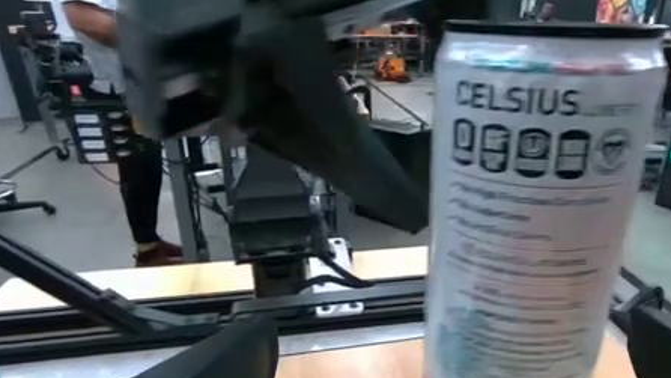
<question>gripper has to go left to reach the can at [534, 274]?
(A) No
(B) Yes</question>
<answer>A</answer>
